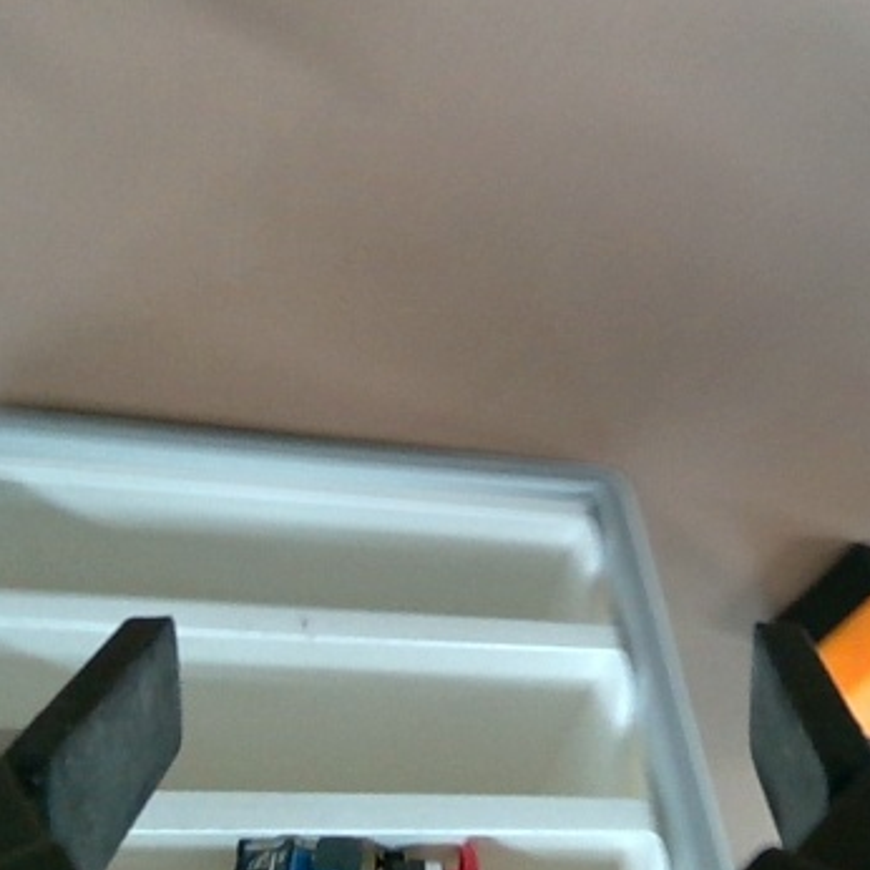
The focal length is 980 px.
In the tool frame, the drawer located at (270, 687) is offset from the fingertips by 3 inches to the left, 4 inches down and 7 inches forward.
